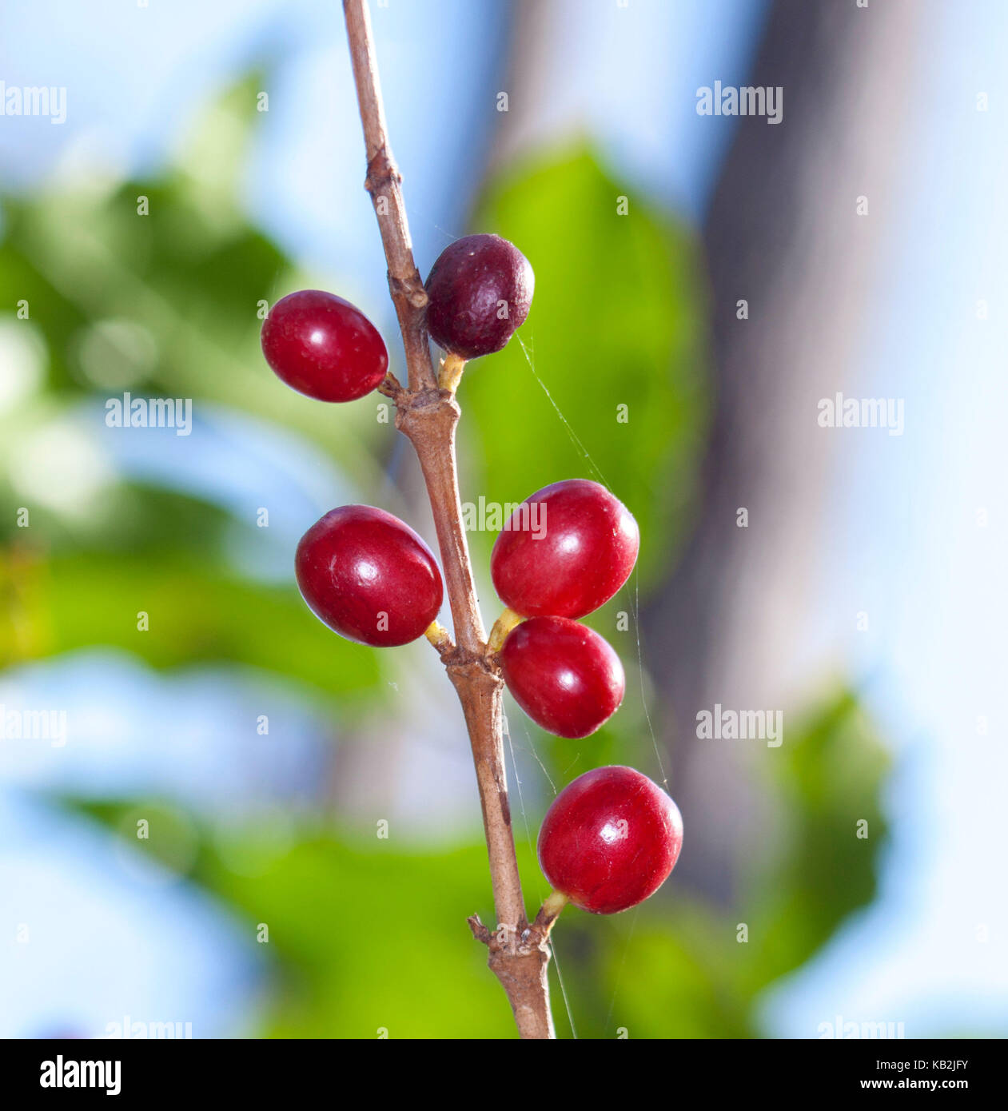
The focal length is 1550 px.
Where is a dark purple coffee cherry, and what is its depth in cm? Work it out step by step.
Location: (478, 296)
Edge pixels: (453, 353), (501, 239)
Apparent size = sqrt((501 - 453)^2 + (353 - 239)^2) = 124 px
Physical size ≈ 1.2 cm
Depth = focal length * physical size / apparent size = 1550 * 1.2 / 124 = 15.0 cm
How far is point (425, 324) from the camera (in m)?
0.149
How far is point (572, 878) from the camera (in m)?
0.154
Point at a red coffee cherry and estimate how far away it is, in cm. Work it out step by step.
Location: (564, 551)
Edge pixels: (500, 598), (625, 507)
Apparent size = sqrt((625 - 500)^2 + (598 - 507)^2) = 155 px
Physical size ≈ 1.6 cm
Depth = focal length * physical size / apparent size = 1550 * 1.6 / 155 = 16.0 cm
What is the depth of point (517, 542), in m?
0.158
